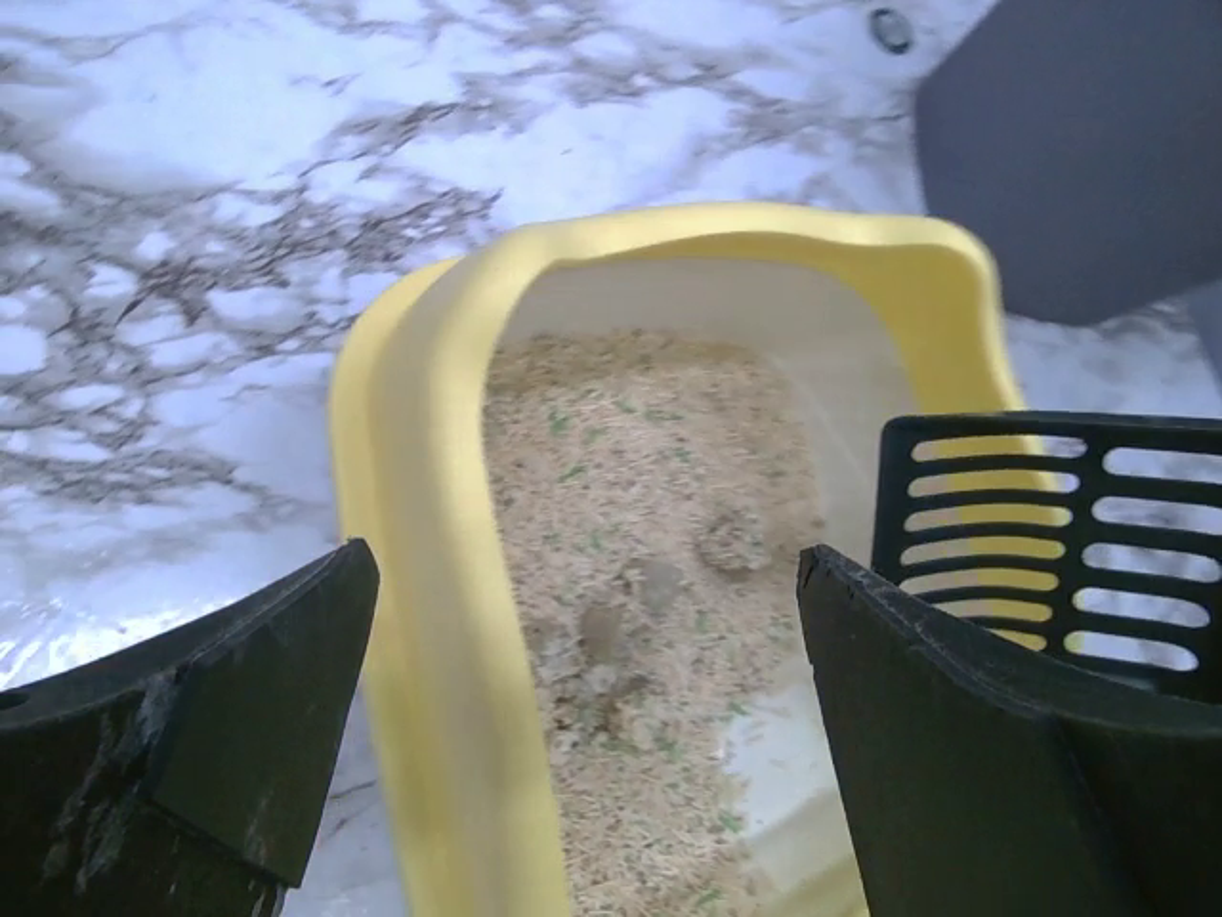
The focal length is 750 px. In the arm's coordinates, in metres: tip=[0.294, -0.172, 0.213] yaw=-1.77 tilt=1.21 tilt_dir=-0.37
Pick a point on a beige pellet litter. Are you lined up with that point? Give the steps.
Beige pellet litter: pixel (652, 469)
Spot straight below the gripper: (510, 595)
Gap right in the image ≈ 0.099 m
Gap up in the image ≈ 0.079 m
Image right, in the arm's axes = (cos(yaw), sin(yaw)) = (cos(-1.77), sin(-1.77)) = (-0.198, -0.980)
Image up, in the arm's axes = (-sin(yaw), cos(yaw)) = (0.980, -0.198)
Move = gap right × image right + gap up × image up = 0.099 × (-0.198, -0.980) + 0.079 × (0.980, -0.198) = (0.058, -0.113) m
Target = tip + move = (0.294, -0.172) + (0.058, -0.113) = (0.352, -0.285) m
Length of the move = √(0.058² + (-0.113)²) = 0.127 m
Lined up (within 0.02 m)? 0.127 ≥ 0.02, so no
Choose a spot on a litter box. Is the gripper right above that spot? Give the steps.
Litter box: pixel (875, 310)
Spot straight below the gripper: (510, 595)
Gap right in the image ≈ 0.186 m
Gap up in the image ≈ 0.149 m
Image right, in the arm's axes = (cos(yaw), sin(yaw)) = (cos(-1.77), sin(-1.77)) = (-0.198, -0.980)
Image up, in the arm's axes = (-sin(yaw), cos(yaw)) = (0.980, -0.198)
Move = gap right × image right + gap up × image up = 0.186 × (-0.198, -0.980) + 0.149 × (0.980, -0.198) = (0.109, -0.212) m
Target = tip + move = (0.294, -0.172) + (0.109, -0.212) = (0.403, -0.384) m
Length of the move = √(0.109² + (-0.212)²) = 0.238 m
Lined up (within 0.02 m)? 0.238 ≥ 0.02, so no
